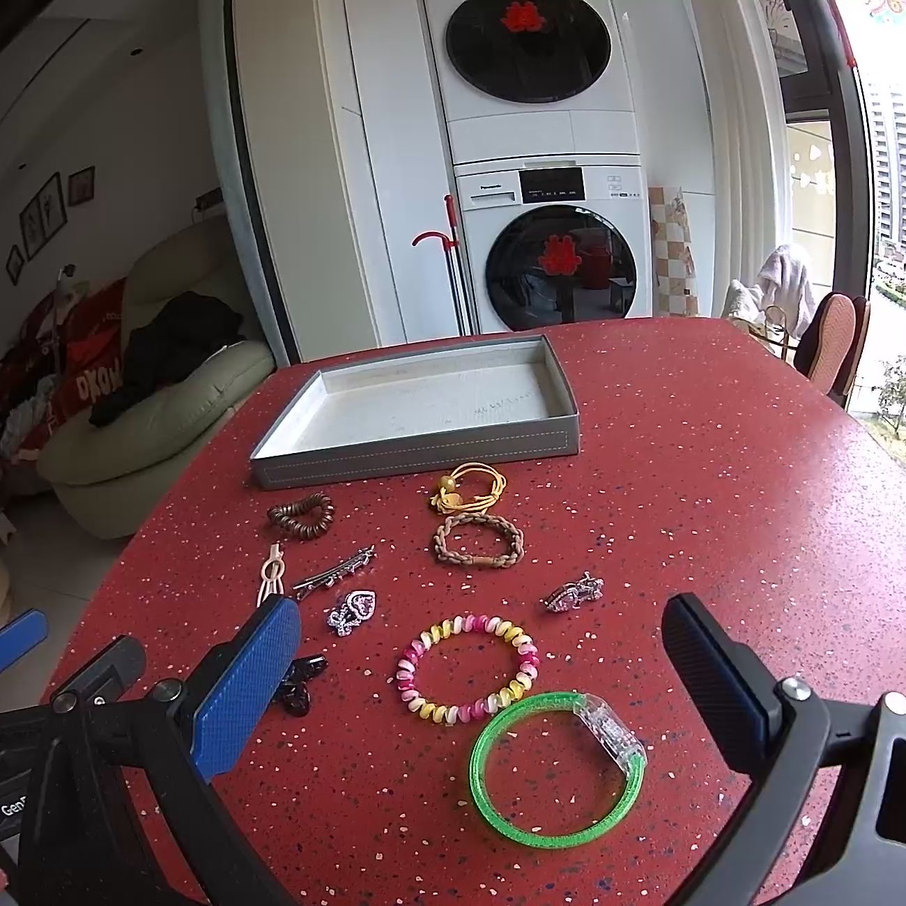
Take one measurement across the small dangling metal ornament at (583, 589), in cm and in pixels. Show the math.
Real size ~ 3.4 cm
Opposite edges: (548, 610), (602, 579)
Size in pixels = sqrt((602 - 548)**2 + (610 - 579)**2) = 62 px
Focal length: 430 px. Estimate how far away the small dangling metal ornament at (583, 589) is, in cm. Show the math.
Distance from the camera = focal length * real size / size in pixels = 430 * 3.4 / 62 = 23.6 cm
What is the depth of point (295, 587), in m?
0.252
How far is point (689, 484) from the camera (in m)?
0.295
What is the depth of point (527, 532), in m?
0.283
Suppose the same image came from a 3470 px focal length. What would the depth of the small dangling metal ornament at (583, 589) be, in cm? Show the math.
Distance from the camera = focal length * real size / size in pixels = 3470 * 3.4 / 62 = 190.3 cm
